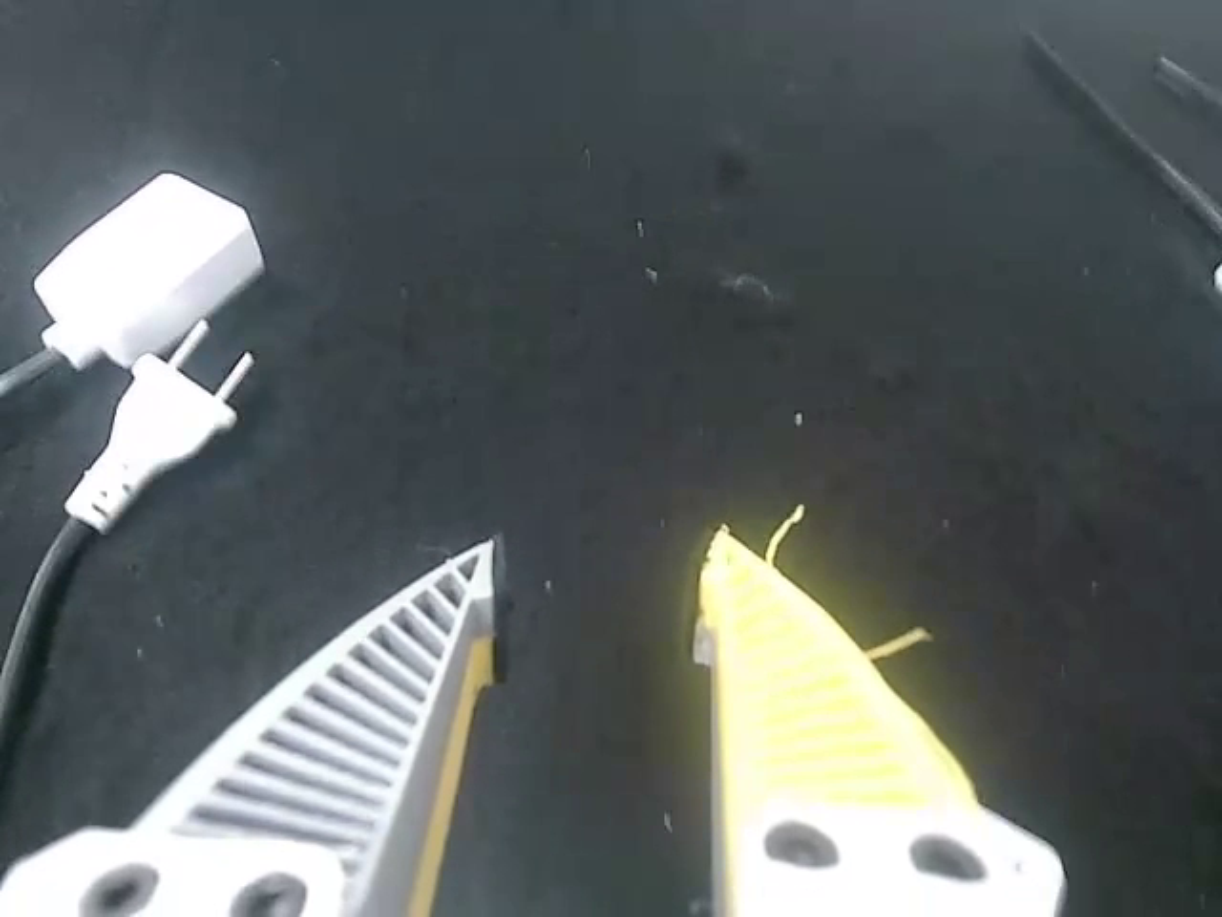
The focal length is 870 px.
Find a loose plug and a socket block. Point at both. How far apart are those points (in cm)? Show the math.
Loose plug: pixel (155, 430), depth ≈ 19.7 cm
Socket block: pixel (151, 264), depth ≈ 21.9 cm
Gap in the image plane ≈ 4.4 cm
Depth gap = 21.9 - 19.7 = 2.2 cm
Distance = √(gap in the image plane² + depth gap²) = √(4.4² + 2.2²) = 4.9 cm
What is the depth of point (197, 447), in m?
0.202
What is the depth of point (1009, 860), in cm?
7.3
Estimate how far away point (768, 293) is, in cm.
26.2
